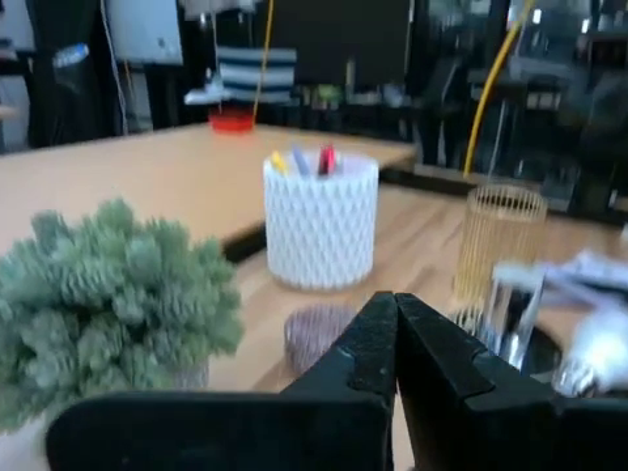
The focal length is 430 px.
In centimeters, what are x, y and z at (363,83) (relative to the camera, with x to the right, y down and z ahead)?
(30.5, -93.5, 259.1)

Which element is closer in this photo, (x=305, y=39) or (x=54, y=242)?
(x=54, y=242)

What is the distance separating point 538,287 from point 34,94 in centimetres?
340.4

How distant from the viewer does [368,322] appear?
0.277 feet

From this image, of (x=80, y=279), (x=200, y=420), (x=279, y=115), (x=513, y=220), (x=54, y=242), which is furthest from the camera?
(x=279, y=115)

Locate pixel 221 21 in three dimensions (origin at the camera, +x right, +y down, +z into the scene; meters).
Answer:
(-0.789, -1.848, 3.724)

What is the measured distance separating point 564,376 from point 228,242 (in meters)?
0.40

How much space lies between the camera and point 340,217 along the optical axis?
40.5 cm

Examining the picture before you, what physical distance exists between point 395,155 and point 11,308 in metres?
0.99

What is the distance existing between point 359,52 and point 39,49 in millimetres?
1991

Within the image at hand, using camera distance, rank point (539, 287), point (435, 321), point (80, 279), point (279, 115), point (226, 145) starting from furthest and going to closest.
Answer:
1. point (279, 115)
2. point (226, 145)
3. point (539, 287)
4. point (80, 279)
5. point (435, 321)

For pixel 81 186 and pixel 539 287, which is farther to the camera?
pixel 81 186

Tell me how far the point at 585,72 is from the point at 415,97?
202.9 cm

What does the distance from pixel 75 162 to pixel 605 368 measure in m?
0.99

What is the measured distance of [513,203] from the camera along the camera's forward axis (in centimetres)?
42.9

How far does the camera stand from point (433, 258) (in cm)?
51.0

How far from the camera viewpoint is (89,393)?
8.04 inches

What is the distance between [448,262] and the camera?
1.650ft

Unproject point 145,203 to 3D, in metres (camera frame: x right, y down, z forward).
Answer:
(-0.265, -0.051, 0.692)

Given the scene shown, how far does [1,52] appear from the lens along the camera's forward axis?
8.928ft

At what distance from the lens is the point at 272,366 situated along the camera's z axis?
33.2 centimetres

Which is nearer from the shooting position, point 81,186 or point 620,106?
point 620,106

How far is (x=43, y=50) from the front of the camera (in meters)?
2.76
